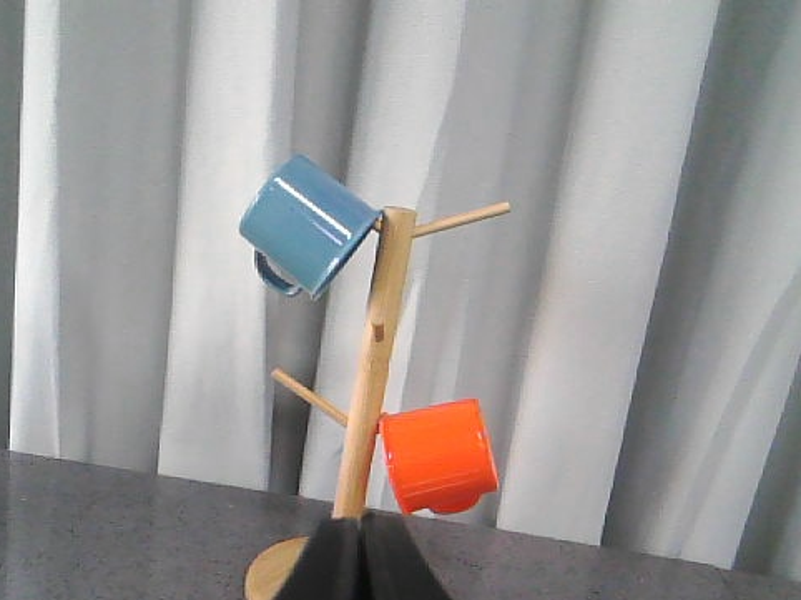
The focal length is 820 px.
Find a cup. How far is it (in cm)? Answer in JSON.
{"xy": [304, 223], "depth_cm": 50.0}
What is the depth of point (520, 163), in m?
0.67
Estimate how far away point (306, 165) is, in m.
0.51
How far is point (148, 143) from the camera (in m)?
0.69
